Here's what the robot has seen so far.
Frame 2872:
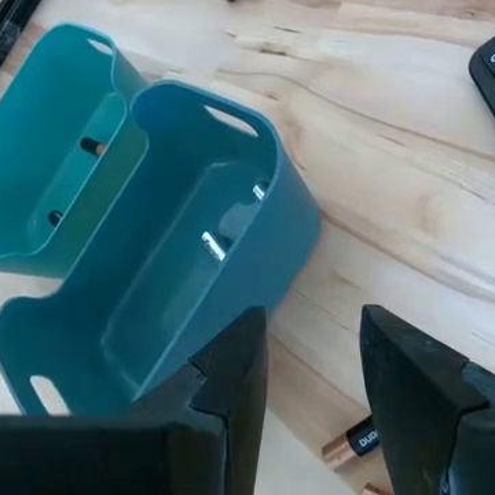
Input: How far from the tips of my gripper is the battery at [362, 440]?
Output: 13.0 cm.
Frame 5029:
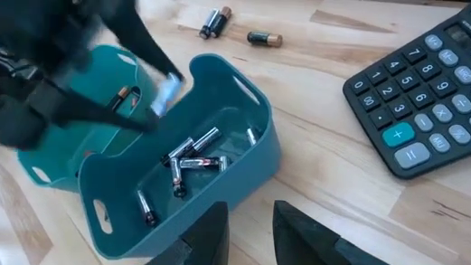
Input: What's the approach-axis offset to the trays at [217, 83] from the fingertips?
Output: 24.5 cm.
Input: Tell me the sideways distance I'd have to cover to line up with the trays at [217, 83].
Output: Left by 1.4 cm.
